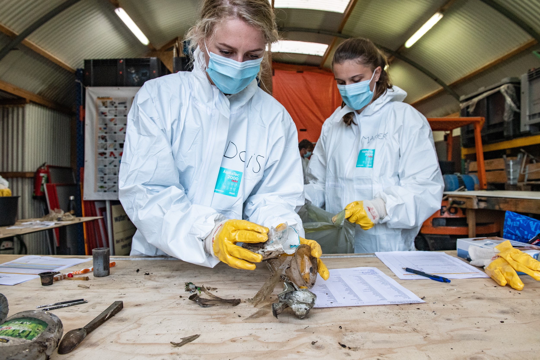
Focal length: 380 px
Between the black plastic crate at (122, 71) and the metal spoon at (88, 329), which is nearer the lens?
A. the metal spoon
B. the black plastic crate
A. the metal spoon
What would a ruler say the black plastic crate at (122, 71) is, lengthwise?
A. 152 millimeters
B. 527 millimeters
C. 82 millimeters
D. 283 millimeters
B. 527 millimeters
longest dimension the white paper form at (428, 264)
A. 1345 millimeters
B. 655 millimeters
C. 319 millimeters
C. 319 millimeters
